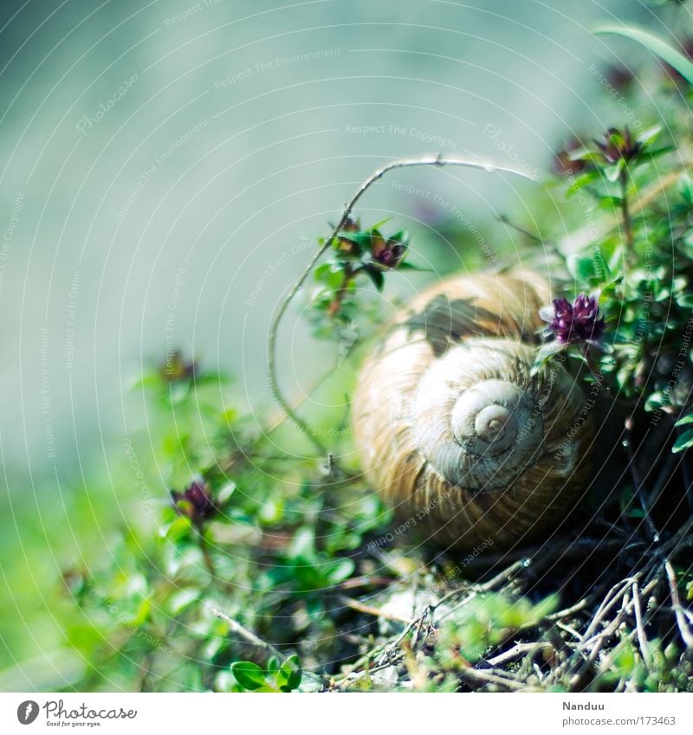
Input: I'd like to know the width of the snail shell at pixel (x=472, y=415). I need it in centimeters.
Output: 3.9cm.
